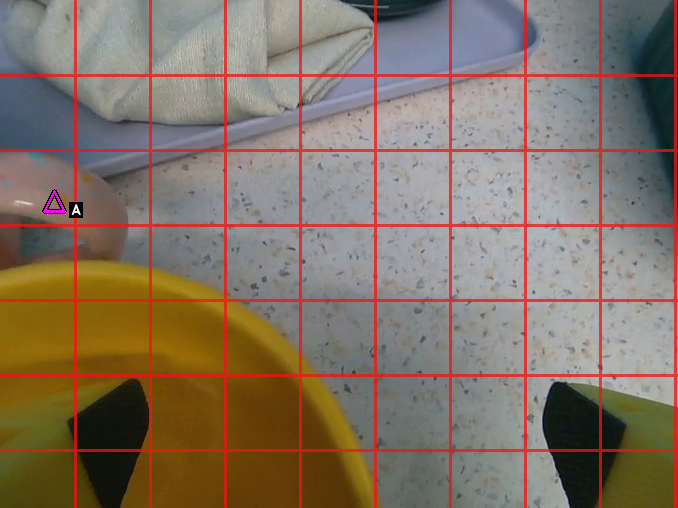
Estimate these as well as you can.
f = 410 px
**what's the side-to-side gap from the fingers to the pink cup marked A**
left by 63 mm

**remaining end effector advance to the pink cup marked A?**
about 15 mm

